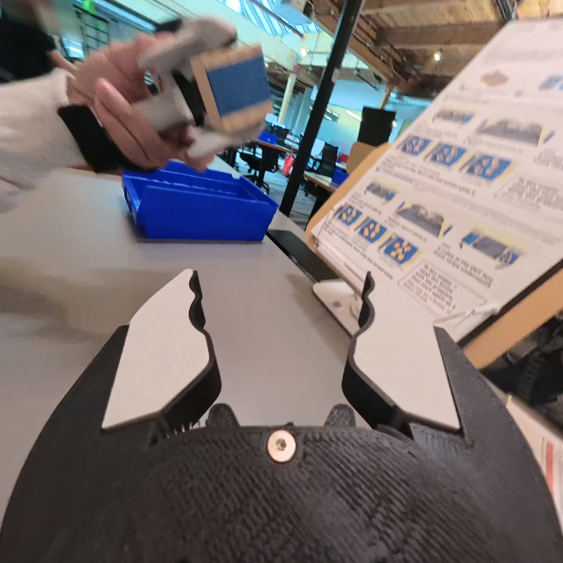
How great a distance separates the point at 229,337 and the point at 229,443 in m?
0.280

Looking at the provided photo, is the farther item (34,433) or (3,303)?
(3,303)

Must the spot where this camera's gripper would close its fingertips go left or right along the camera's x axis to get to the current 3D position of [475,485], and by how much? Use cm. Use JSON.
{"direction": "right", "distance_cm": 3.9}

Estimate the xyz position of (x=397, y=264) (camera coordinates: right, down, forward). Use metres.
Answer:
(0.163, -0.024, 0.333)

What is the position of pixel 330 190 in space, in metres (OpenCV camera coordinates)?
(0.414, -0.772, 2.003)

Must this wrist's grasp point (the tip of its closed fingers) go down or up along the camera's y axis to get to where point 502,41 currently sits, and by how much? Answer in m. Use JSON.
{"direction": "up", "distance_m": 0.359}

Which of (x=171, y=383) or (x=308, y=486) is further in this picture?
(x=171, y=383)

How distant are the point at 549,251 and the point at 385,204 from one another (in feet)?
0.644

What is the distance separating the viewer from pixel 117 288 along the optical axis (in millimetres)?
326

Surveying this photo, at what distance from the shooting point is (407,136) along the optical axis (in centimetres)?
39.8

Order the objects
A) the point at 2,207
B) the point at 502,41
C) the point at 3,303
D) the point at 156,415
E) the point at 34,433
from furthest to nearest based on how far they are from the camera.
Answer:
the point at 502,41, the point at 3,303, the point at 2,207, the point at 34,433, the point at 156,415

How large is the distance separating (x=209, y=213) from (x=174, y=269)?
143 mm

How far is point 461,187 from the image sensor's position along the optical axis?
1.045 feet

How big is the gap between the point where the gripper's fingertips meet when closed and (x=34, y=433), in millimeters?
230

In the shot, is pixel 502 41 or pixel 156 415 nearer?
pixel 156 415

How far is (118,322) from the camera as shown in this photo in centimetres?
28.4

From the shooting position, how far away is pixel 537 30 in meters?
0.338

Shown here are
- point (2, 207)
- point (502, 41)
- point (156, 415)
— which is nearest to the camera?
point (156, 415)

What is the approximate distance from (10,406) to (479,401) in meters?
0.306

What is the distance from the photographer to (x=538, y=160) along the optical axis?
0.278 meters

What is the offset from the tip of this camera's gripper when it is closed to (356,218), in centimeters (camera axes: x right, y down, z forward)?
(12.7, -10.0, 25.7)

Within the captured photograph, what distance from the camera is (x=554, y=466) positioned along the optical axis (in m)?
0.319

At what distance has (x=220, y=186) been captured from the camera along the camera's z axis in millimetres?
658

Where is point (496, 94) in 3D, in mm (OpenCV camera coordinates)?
(305, -265, 335)

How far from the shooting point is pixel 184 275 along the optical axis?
115mm

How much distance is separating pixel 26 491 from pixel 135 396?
0.89 inches

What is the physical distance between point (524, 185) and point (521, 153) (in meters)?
0.047
